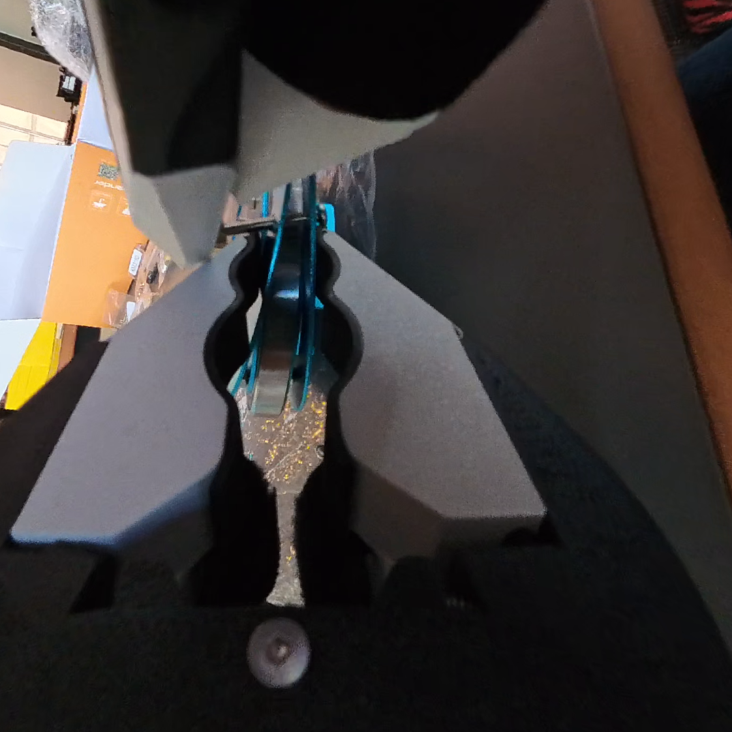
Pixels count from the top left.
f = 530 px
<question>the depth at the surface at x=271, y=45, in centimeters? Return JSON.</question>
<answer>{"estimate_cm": 5.5}</answer>
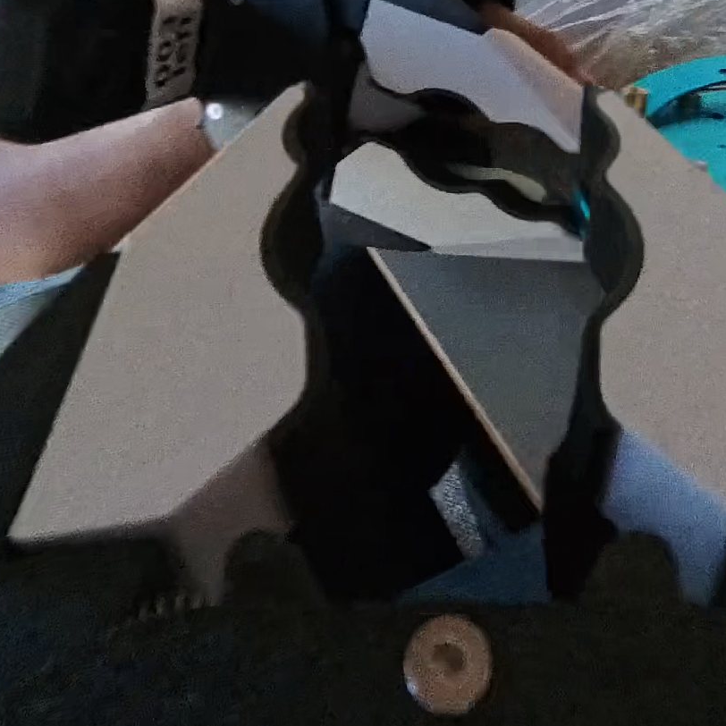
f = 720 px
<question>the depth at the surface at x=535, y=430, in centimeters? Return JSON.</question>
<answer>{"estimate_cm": 21.5}</answer>
